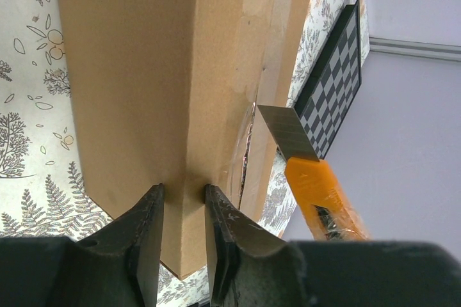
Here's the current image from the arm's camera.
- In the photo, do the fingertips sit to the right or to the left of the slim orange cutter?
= left
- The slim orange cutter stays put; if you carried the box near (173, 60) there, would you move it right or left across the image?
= right
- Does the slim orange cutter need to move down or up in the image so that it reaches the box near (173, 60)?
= up
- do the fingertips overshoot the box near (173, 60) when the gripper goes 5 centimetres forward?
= yes
